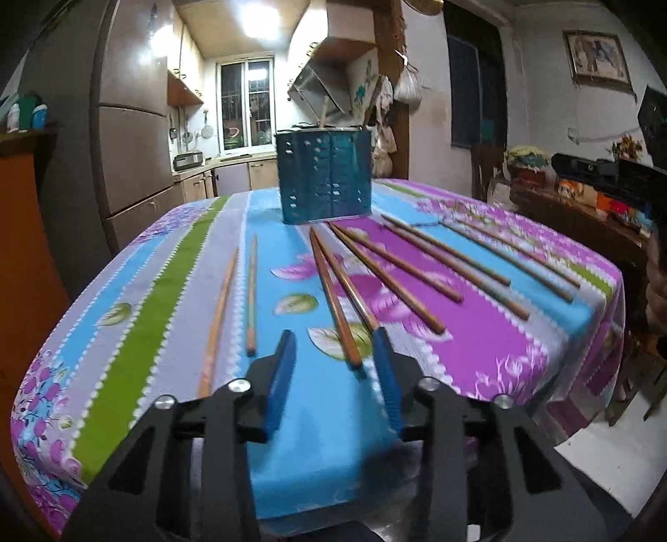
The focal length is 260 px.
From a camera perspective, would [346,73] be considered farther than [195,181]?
Yes

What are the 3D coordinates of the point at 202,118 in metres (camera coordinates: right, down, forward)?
(-1.687, -2.017, 2.502)

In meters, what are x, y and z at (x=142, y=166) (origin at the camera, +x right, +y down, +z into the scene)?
(-0.692, -0.398, 0.669)

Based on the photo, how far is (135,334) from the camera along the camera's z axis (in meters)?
0.157

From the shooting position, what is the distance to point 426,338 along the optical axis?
0.153 metres

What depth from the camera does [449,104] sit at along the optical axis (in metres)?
1.291

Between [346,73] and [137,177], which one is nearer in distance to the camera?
[137,177]

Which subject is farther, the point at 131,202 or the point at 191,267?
the point at 131,202

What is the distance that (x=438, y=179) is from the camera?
1518mm

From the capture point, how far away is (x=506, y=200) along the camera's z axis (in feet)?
4.797

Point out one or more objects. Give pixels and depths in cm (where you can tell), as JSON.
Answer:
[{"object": "dark sideboard", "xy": [583, 217]}, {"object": "blue perforated metal utensil holder", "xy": [324, 176], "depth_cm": 35.2}]

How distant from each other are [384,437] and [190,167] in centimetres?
318.6

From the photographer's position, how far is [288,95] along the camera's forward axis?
275.1 cm

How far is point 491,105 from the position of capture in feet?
4.822

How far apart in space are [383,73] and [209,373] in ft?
5.999

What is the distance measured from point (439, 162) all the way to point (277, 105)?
248.9cm

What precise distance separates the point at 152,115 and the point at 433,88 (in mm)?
1554

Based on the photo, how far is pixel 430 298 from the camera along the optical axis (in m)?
0.191
